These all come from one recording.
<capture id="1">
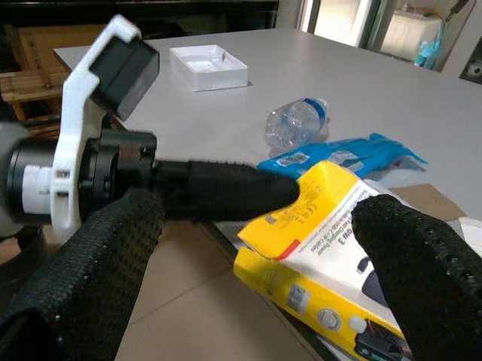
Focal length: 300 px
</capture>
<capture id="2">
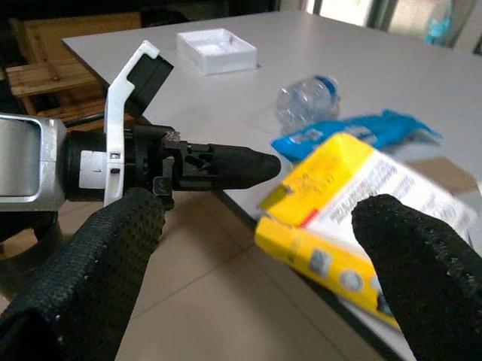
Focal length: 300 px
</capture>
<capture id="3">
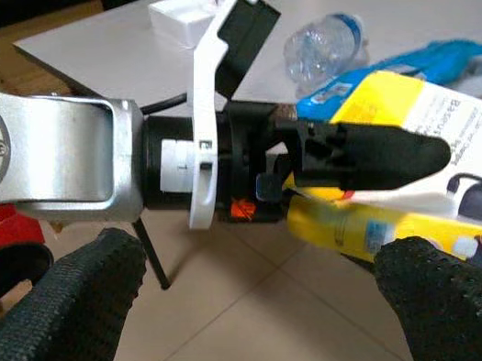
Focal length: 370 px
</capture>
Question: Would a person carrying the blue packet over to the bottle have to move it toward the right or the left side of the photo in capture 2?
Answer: left

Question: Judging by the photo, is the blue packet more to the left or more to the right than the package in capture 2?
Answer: right

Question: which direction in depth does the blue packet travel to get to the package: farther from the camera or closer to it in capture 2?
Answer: closer

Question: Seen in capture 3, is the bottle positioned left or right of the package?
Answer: left

